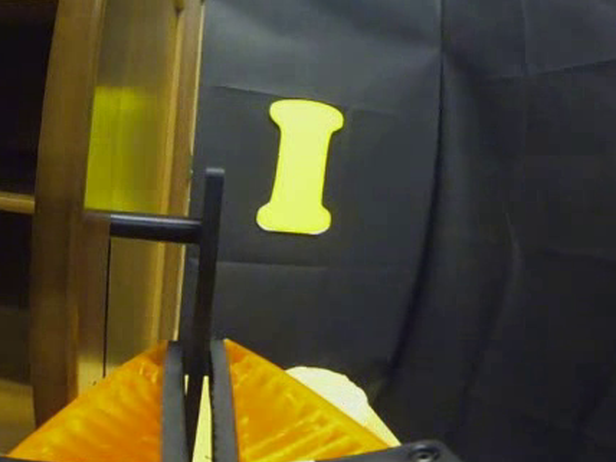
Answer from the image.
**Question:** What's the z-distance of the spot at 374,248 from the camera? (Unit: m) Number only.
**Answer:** 1.085

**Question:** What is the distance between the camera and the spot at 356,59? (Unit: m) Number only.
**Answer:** 0.990

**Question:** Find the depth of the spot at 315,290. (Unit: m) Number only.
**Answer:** 1.063

